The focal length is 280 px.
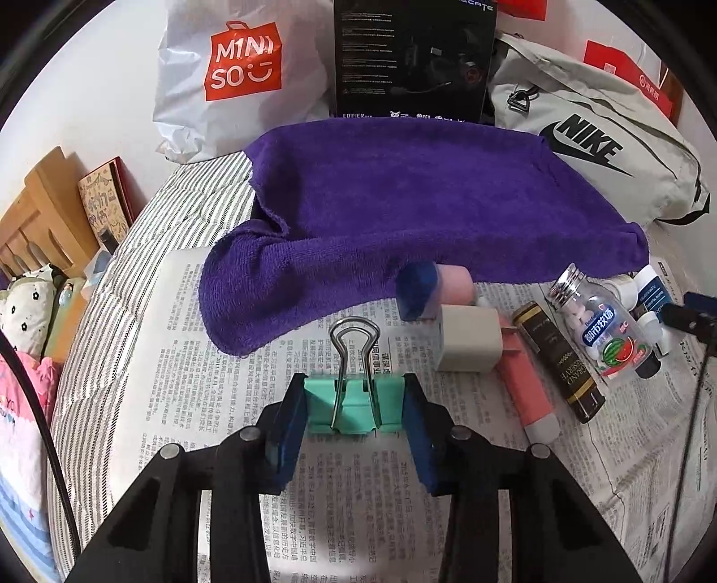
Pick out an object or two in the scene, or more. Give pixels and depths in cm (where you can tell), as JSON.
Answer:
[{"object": "white Miniso bag", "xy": [233, 76]}, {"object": "purple towel", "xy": [426, 202], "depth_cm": 20.0}, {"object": "green binder clip", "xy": [354, 406], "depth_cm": 10.7}, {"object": "newspaper", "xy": [188, 359], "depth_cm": 13.3}, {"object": "pink tube", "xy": [529, 395], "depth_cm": 10.9}, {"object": "wooden headboard", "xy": [32, 224]}]

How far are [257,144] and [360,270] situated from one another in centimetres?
19.6

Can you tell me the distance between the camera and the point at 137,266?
181 millimetres

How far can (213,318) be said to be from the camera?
120mm

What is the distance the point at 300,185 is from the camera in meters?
0.214

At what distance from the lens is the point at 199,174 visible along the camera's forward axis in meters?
0.263

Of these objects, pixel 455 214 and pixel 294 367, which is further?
pixel 455 214

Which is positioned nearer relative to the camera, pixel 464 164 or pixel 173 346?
pixel 173 346

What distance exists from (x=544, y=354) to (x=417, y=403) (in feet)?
0.294

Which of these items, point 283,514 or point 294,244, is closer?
point 283,514

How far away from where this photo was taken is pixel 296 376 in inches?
4.39

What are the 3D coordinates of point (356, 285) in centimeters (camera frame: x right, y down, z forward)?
(0.1, -1.4, 14.3)

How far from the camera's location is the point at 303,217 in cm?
19.0

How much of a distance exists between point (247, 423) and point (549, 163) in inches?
15.46

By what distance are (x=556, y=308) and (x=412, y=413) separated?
5.06 inches

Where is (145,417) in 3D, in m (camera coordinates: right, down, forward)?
(-0.115, 0.058, 0.111)

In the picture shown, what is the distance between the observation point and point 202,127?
0.774ft

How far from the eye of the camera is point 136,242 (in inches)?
7.89
